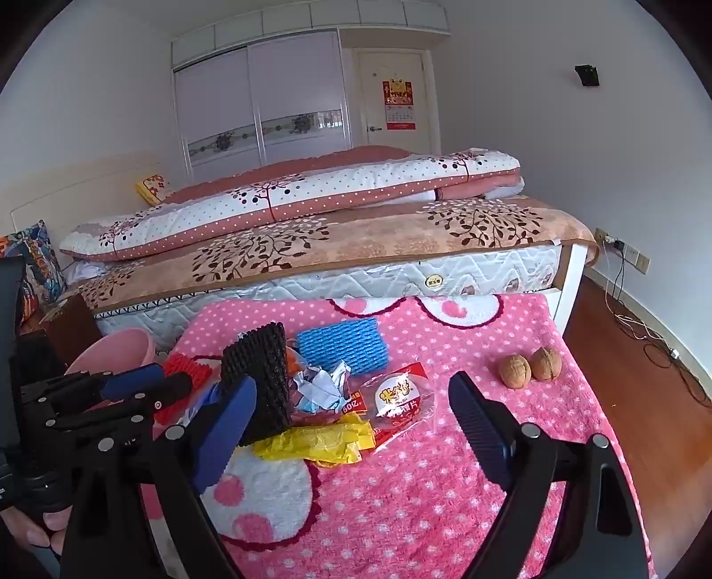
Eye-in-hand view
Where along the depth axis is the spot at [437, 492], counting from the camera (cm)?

16.4 cm.

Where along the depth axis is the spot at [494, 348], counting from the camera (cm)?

28.5 cm.

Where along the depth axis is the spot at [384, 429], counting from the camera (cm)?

20.4 cm.

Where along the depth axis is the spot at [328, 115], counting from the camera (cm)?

225.5 cm.

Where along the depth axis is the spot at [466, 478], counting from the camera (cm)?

17.0 cm.

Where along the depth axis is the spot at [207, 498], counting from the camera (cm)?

16.4 cm.

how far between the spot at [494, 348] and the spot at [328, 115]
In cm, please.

277.0 cm.

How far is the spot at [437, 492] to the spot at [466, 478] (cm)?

2.7 cm.

